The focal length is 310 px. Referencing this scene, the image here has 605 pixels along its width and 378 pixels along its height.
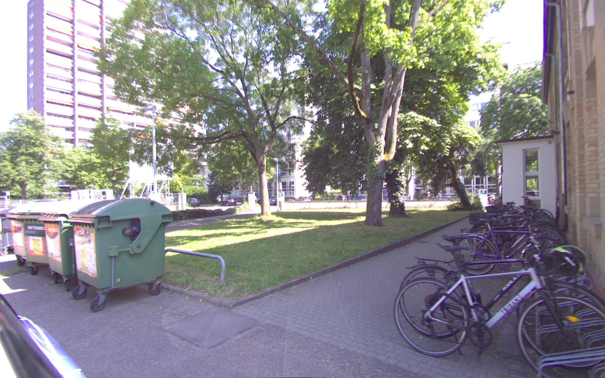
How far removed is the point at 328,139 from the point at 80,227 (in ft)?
57.0

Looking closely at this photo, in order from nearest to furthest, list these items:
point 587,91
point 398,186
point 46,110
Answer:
point 587,91 < point 398,186 < point 46,110

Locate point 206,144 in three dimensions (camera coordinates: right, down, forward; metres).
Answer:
(-5.21, -2.42, 17.94)

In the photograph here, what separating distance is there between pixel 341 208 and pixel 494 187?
119ft

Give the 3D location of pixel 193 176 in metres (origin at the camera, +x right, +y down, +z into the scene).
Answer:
(-7.53, -0.80, 22.69)

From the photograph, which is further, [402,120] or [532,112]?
[532,112]

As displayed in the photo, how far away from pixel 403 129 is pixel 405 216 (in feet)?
17.6

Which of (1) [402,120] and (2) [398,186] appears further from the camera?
(2) [398,186]

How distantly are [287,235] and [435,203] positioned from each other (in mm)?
21985

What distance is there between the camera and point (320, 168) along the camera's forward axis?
66.1ft

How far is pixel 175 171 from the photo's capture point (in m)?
19.6

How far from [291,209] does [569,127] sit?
23204 millimetres

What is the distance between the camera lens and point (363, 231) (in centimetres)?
1039

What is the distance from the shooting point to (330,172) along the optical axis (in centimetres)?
1830

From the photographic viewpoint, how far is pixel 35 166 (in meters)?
40.1

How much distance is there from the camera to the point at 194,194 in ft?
202

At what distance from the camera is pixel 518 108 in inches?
1129

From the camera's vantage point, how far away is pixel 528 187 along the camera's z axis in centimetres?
1442

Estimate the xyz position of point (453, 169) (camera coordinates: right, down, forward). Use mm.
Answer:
(11219, -1259, 22628)

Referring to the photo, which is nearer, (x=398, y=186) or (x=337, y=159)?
(x=398, y=186)

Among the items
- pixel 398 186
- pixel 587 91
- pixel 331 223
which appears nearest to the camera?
pixel 587 91

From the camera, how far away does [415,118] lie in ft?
52.7

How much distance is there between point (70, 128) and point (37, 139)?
38498 mm
